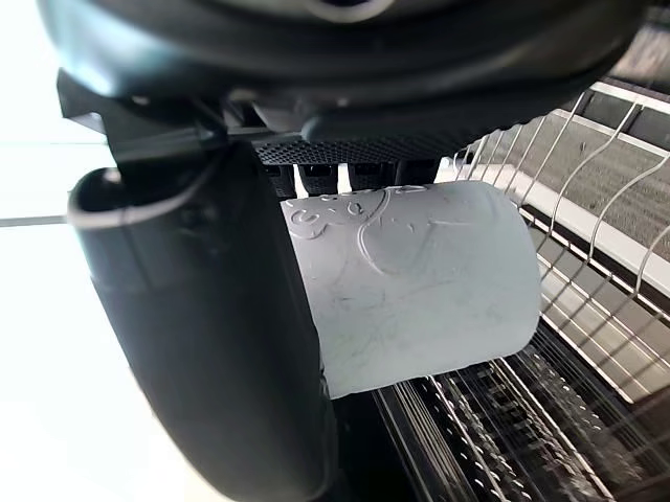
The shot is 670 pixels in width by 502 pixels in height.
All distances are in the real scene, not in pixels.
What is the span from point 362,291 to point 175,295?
5.1 centimetres

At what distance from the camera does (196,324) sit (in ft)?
0.16

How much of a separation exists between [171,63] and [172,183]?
16 mm

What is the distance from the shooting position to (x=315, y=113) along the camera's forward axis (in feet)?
0.17

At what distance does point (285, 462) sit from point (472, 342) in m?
0.06

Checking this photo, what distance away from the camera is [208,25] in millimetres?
39

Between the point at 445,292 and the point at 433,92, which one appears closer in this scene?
the point at 433,92

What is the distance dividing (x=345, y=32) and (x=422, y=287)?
0.221ft

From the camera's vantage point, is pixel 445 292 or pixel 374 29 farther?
pixel 445 292

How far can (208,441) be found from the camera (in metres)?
0.06

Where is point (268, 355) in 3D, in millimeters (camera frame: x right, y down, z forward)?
(-13, 18, 58)

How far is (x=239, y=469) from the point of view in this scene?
6.5cm

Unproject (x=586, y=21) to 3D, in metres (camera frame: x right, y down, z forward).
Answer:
(0.032, -0.030, 0.040)

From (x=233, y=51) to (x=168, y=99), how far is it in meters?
0.01

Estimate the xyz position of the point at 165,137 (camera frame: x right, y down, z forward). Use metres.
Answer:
(-0.026, -0.017, 0.047)

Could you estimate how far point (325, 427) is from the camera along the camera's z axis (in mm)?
77

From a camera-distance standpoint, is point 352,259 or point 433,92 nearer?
point 433,92

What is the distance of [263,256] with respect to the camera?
55 millimetres

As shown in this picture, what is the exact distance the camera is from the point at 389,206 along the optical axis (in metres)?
0.10

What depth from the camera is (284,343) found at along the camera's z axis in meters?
0.06

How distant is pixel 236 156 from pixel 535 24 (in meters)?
0.05
